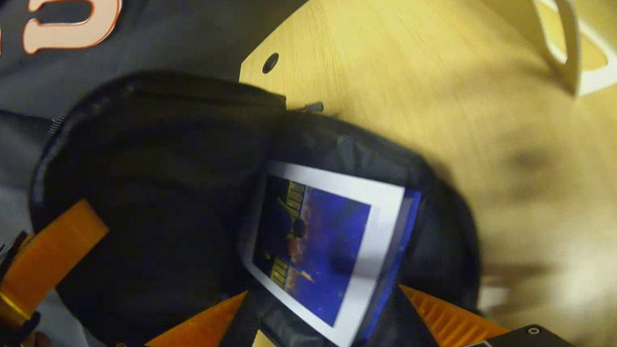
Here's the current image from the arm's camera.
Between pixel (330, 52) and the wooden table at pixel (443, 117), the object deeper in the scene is pixel (330, 52).
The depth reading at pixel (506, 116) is 16 centimeters.
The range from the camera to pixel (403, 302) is 12 centimeters.
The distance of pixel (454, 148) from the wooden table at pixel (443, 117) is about 4 centimeters.
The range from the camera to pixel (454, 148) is 20 centimeters.
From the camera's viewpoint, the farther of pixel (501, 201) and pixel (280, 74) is pixel (280, 74).
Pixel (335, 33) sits 37 centimeters from the camera.
